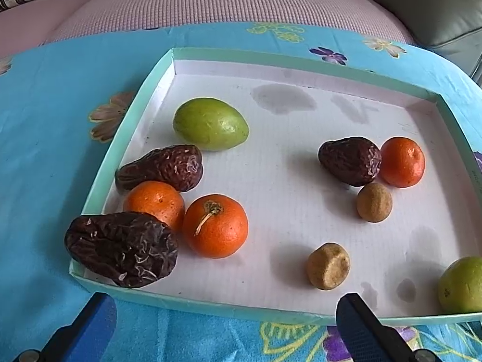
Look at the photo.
[request] If I poke the wrinkled brown date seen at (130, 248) on its left side, will it slide toward the centre of the photo? Format: JSON
[reply] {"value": "yes"}
[request] Going straight to the tan fruit seen at (374, 200) from the green fruit seen at (205, 122), does the wrist move toward the image's left or right side? Format: JSON
[reply] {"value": "right"}
[request] If things can only be pushed leftward in the camera's view, which of the wrinkled brown date or the green fruit seen at (205, 122) should be pushed to widen the gap between them? Format: JSON
[reply] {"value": "the wrinkled brown date"}
[request] From which side should air be blown at the tan fruit seen at (374, 200) to move it away from the photo's middle, left or right? Format: JSON
[reply] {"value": "left"}
